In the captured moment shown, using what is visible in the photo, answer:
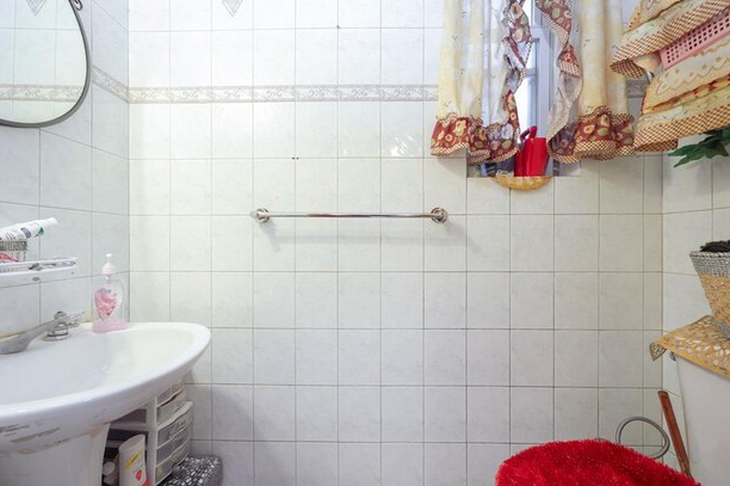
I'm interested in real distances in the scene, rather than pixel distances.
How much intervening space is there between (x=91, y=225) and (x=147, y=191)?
222mm

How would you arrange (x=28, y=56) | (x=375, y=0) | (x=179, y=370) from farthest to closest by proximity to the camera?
1. (x=375, y=0)
2. (x=28, y=56)
3. (x=179, y=370)

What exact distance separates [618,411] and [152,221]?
1922mm

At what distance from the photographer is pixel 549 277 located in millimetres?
1134

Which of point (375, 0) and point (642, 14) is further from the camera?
point (375, 0)

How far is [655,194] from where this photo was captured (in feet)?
3.71

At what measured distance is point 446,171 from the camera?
3.71 ft

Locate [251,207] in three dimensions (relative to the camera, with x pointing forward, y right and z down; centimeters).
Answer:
(113, -44, -14)

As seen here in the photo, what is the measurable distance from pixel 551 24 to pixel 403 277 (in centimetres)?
104

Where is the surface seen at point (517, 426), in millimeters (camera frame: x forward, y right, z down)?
(1119, 572, 695)

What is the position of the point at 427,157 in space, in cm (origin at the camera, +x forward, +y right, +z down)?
(113, 24, -33)

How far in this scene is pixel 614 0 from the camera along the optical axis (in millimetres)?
1037

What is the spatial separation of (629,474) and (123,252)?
5.51ft

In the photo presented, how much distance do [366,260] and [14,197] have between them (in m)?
1.03

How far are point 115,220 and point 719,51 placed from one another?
73.4 inches

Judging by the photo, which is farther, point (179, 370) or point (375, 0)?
point (375, 0)

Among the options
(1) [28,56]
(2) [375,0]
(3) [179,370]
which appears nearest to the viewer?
(3) [179,370]

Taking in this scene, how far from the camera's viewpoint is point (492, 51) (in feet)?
3.60

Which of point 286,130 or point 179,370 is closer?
point 179,370

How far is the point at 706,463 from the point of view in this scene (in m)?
0.76

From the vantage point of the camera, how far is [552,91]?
1239 mm

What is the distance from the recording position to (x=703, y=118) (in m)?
0.79

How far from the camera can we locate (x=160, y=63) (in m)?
1.13
